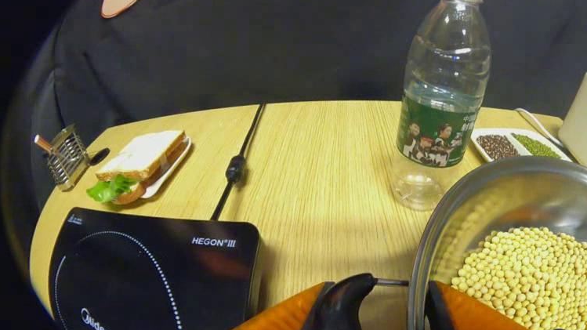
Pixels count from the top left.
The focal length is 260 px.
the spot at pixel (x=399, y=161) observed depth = 21 centimetres
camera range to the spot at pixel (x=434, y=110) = 15 centimetres
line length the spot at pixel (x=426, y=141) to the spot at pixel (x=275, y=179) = 17 centimetres
